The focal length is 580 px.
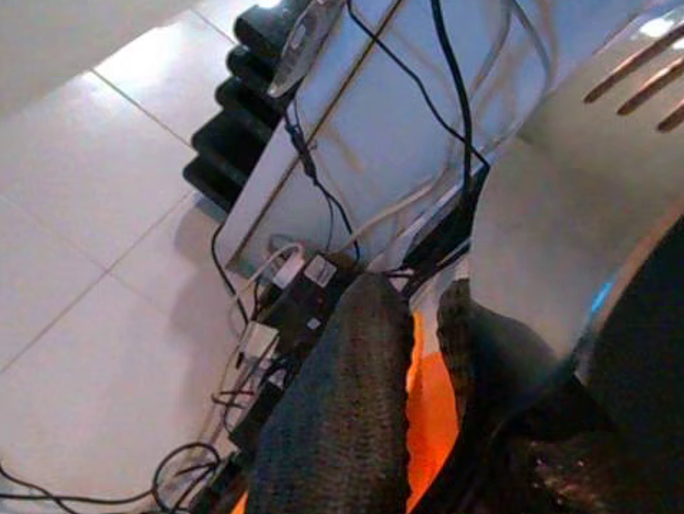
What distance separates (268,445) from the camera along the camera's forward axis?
67 mm

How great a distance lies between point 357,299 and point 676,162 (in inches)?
1.86

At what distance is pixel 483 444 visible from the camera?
0.068 m

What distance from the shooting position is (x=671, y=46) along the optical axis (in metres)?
0.083

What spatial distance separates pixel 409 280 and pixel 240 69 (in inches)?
13.67

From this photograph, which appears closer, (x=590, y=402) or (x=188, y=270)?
(x=590, y=402)

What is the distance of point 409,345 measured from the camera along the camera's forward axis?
0.081m

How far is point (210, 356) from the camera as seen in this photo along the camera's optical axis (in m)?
0.888

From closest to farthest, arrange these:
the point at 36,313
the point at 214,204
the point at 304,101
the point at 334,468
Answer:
the point at 334,468 < the point at 304,101 < the point at 36,313 < the point at 214,204

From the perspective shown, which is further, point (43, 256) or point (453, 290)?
point (43, 256)

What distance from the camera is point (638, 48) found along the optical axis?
0.089m

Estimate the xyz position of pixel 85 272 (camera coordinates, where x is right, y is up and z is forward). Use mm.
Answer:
(-376, -22, 871)

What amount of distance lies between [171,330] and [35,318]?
180mm

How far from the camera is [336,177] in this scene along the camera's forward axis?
0.702 metres

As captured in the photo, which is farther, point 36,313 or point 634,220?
point 36,313

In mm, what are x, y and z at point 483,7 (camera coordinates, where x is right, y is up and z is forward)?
(120, 210, 470)

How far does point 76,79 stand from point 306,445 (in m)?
1.079

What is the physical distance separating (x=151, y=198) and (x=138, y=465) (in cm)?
41.4

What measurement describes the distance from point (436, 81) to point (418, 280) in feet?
0.676

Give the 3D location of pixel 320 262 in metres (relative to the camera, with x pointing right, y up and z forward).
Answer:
(-0.027, -0.006, 0.770)

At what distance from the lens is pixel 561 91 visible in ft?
0.322

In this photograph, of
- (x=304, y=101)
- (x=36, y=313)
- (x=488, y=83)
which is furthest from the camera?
(x=36, y=313)

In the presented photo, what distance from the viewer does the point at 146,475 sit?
2.588 feet
